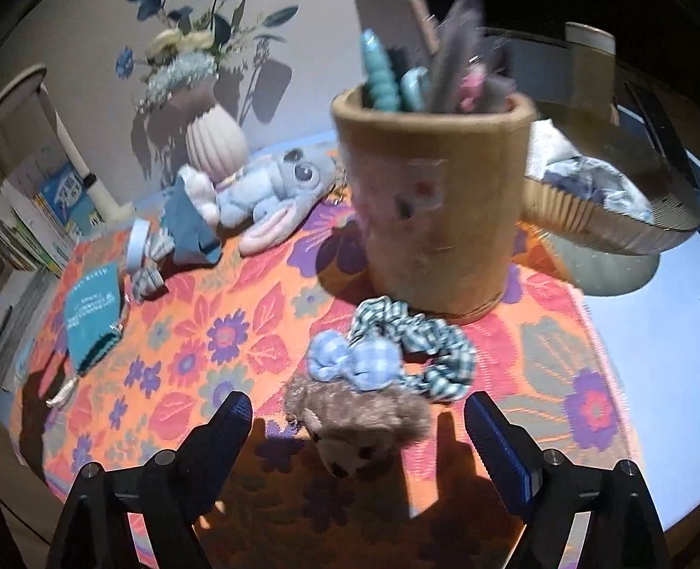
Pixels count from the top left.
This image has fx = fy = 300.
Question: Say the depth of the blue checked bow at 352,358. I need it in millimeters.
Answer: Approximately 122 millimeters.

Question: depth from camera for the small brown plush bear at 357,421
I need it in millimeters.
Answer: About 110 millimeters.

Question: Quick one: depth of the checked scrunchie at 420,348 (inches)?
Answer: 5.7 inches from the camera.

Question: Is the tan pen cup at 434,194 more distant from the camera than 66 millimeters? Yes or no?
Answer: yes

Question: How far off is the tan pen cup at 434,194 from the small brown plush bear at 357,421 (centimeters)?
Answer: Estimated: 9.4 centimeters.

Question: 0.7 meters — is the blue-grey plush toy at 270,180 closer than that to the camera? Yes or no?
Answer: yes

